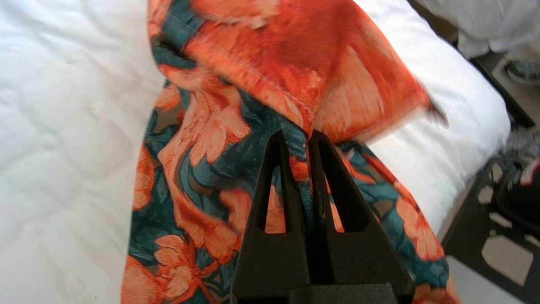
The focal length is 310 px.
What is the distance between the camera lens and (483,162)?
493 mm

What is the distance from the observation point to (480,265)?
1.437ft

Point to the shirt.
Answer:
(250, 73)

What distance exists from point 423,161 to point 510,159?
0.630 feet

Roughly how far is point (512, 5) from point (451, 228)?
72.7cm

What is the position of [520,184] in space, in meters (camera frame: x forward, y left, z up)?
(0.435, -0.356, -0.046)

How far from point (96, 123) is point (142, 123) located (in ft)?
0.152

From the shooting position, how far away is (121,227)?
0.996 ft

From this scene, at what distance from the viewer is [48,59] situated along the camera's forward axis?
0.334 meters

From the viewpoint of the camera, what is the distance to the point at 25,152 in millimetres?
302

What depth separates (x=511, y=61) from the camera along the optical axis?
1412mm

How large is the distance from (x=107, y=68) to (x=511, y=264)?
60.0cm

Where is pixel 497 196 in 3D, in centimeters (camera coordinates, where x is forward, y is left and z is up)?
(46.8, -34.9, -6.8)

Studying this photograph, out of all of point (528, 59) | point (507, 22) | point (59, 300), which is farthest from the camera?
point (528, 59)

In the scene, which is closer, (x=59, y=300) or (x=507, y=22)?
(x=59, y=300)

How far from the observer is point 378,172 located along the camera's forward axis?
15.21 inches

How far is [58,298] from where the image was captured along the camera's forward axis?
10.75 inches

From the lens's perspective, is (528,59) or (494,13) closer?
(494,13)
